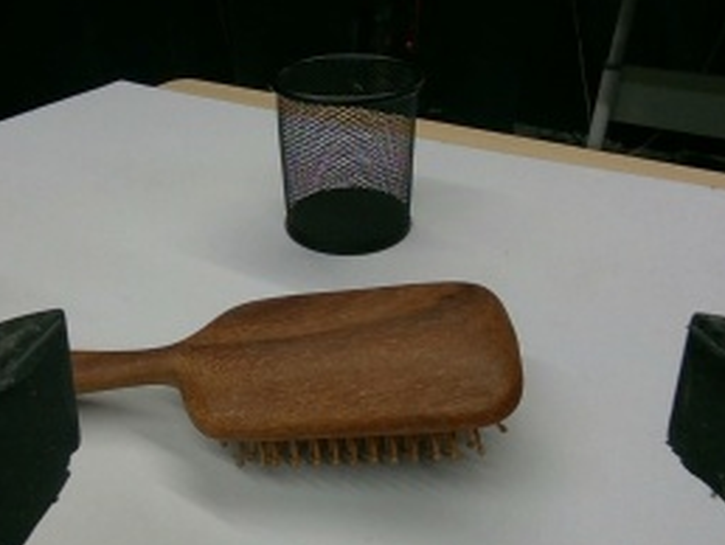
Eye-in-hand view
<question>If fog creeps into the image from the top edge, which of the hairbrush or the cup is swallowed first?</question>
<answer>the cup</answer>
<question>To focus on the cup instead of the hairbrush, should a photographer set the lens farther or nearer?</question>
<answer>farther</answer>
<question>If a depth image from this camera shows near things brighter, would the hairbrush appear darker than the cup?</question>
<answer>no</answer>
